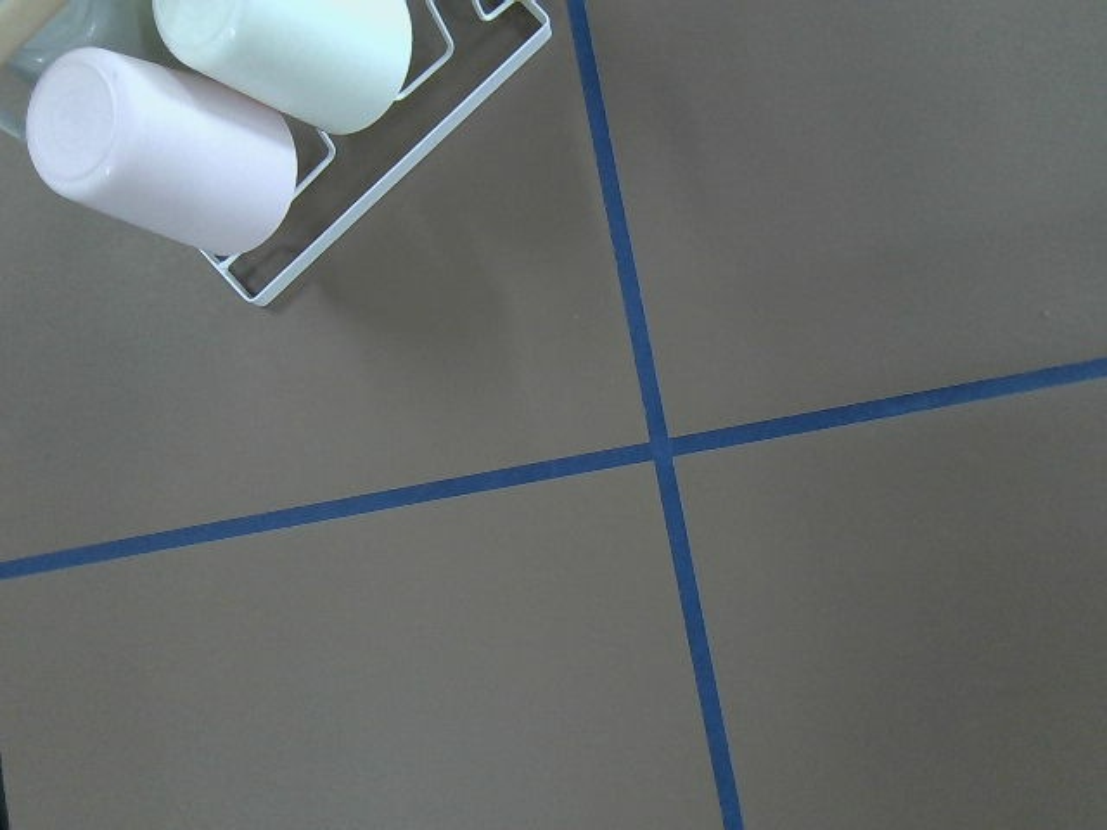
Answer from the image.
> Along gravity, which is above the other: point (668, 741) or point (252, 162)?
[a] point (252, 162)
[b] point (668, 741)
a
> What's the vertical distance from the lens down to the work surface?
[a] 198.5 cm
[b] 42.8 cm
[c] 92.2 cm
b
